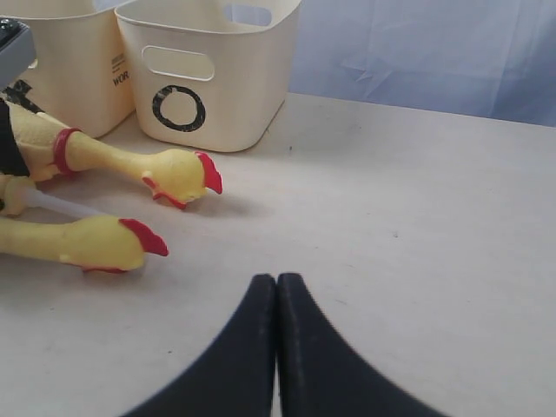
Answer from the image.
What's the distance from my viewpoint to the point at (x=109, y=305)? Roughly is fine.
Answer:
~0.33m.
Check whether the point at (x=74, y=63) lies at a greater depth than the point at (x=23, y=307). Reply YES or NO.
Answer:
YES.
what depth is the point at (x=217, y=58) at
Roughly is fine.
Answer:
~0.43m.
Less than 1m between the lens and the point at (x=331, y=247)? Reply YES or NO.
Answer:
YES.
distance from camera to the point at (x=337, y=387)? Roughly is fine.
Answer:
~0.07m.
Kindly provide the distance between the point at (x=217, y=58) and the point at (x=337, y=387). Roughly is fine.
Answer:
~0.41m.
